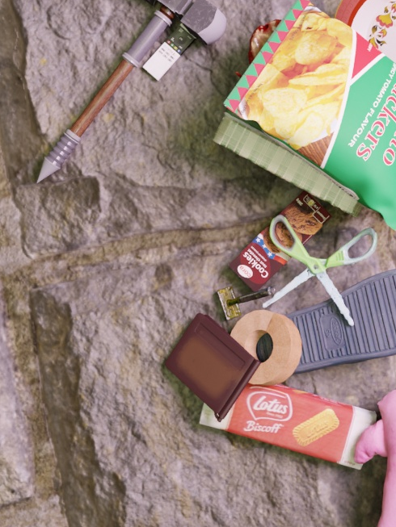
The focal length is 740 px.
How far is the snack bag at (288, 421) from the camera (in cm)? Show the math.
Endpoints: (199, 418), (361, 465)
True size ≈ 22.0 cm
Apparent size = sqrt((361 - 199)^2 + (465 - 418)^2) = 169 px
Depth = focal length * true size / apparent size = 740 * 22.0 / 169 = 96.3 cm
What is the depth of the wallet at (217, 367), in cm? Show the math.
Endpoints: (179, 338), (240, 394)
True size ≈ 10.6 cm
Apparent size = sqrt((240 - 179)^2 + (394 - 338)^2) = 83 px
Depth = focal length * true size / apparent size = 740 * 10.6 / 83 = 94.5 cm
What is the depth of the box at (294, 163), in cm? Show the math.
Endpoints: (219, 125), (359, 204)
True size ≈ 20.4 cm
Apparent size = sqrt((359 - 219)^2 + (204 - 125)^2) = 161 px
Depth = focal length * true size / apparent size = 740 * 20.4 / 161 = 93.8 cm
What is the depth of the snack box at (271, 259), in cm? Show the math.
Endpoints: (241, 279), (320, 202)
True size ≈ 14.6 cm
Apparent size = sqrt((320 - 241)^2 + (279 - 202)^2) = 110 px
Depth = focal length * true size / apparent size = 740 * 14.6 / 110 = 98.2 cm
